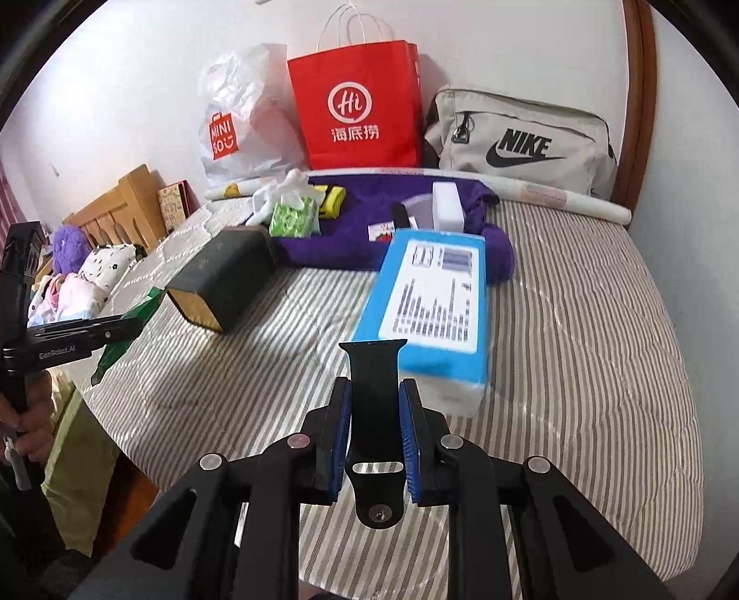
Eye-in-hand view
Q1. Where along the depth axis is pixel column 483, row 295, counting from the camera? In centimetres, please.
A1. 20.1 centimetres

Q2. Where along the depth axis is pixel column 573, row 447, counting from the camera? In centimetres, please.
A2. 15.9 centimetres

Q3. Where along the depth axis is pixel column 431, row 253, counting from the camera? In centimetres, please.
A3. 24.1 centimetres

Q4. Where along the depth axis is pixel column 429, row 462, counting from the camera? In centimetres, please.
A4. 7.0 centimetres

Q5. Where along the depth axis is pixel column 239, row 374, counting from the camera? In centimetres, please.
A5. 24.8 centimetres

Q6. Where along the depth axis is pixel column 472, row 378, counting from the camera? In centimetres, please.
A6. 15.8 centimetres

